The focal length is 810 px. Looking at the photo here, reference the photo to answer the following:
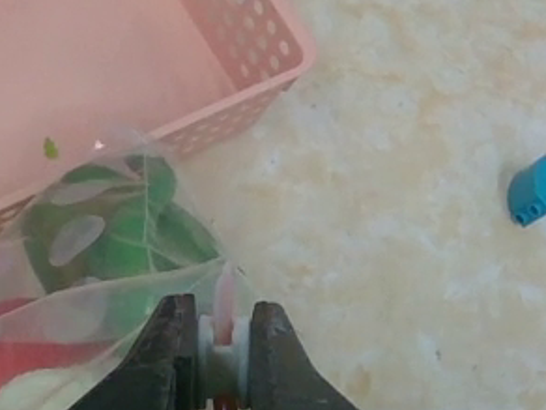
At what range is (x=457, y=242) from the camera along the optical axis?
0.547 m

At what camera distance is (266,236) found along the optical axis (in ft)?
1.650

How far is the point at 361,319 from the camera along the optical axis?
50.3cm

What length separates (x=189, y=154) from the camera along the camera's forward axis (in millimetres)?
502

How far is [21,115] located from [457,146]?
29.7 cm

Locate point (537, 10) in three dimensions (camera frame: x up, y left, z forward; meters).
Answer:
(0.153, -0.207, 0.653)

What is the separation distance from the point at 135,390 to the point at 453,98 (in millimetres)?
526

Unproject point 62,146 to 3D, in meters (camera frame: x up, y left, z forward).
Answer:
(0.035, 0.127, 0.481)

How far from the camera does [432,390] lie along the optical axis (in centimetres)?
50.1

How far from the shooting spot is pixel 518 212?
561mm

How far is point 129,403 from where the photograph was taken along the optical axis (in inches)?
3.65

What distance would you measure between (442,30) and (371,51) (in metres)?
0.066

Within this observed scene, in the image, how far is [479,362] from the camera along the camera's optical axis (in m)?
0.519

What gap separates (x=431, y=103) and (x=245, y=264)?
19.1cm

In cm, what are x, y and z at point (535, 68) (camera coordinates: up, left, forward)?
(10.3, -19.8, 62.8)

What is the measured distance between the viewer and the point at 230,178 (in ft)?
1.671
